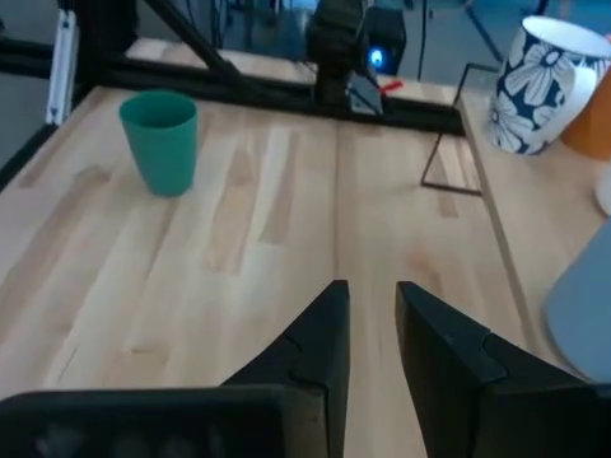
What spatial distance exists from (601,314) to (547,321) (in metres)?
0.05

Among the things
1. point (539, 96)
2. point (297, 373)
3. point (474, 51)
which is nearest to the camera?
point (297, 373)

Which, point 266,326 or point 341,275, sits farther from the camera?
point 341,275

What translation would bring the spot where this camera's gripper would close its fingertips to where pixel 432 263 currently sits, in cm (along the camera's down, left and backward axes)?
(2.3, -12.8, -36.4)

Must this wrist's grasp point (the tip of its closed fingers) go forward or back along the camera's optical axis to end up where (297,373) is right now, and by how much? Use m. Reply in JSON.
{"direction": "back", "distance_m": 0.047}

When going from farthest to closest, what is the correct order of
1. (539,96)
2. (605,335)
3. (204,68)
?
(204,68)
(539,96)
(605,335)

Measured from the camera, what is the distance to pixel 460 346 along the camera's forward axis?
69mm

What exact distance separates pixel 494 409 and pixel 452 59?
352.2cm

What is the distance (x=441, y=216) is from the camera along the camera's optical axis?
0.53 metres

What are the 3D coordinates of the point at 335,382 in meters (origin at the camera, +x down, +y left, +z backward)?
(0.024, -0.005, -0.065)

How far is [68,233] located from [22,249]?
0.04 meters

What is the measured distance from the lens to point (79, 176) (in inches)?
20.20

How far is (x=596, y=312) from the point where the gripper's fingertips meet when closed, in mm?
161

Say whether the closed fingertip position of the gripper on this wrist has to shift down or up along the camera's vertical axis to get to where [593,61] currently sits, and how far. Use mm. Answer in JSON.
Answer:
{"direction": "up", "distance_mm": 149}

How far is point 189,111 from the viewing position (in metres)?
0.47

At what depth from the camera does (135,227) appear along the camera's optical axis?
1.528ft

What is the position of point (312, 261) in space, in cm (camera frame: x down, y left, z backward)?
(3.6, -0.9, -45.8)

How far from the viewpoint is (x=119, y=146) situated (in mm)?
561

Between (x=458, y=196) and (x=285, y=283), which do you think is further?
(x=458, y=196)

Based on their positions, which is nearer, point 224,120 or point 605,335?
point 605,335

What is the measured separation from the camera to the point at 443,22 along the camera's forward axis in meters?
3.70

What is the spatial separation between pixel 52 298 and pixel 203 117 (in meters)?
0.34

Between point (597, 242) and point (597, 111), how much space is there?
24.0 cm

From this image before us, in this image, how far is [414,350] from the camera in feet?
0.29

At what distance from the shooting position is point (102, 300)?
0.40 m

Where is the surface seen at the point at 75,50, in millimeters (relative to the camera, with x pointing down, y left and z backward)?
(-246, 314, -592)

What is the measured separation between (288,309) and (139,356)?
5.35 inches
